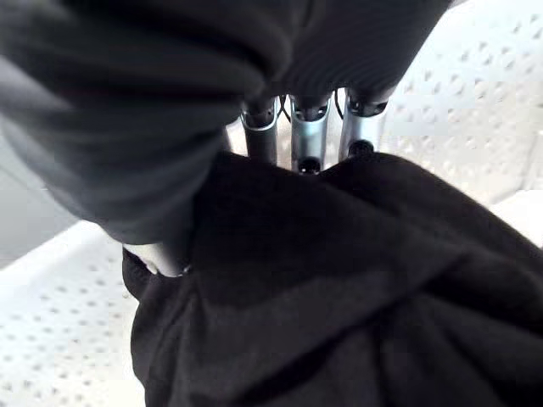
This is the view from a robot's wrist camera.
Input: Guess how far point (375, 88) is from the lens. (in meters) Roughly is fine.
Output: About 0.09 meters.
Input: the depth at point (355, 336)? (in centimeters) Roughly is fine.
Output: The depth is 6 centimeters.
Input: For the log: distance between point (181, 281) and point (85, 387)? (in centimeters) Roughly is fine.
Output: About 22 centimeters, straight-line.
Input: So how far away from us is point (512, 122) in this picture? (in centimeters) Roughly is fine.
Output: Looks like 23 centimeters.
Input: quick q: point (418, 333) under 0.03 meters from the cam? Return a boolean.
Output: false
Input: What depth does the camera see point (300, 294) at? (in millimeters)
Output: Depth: 71 millimeters.
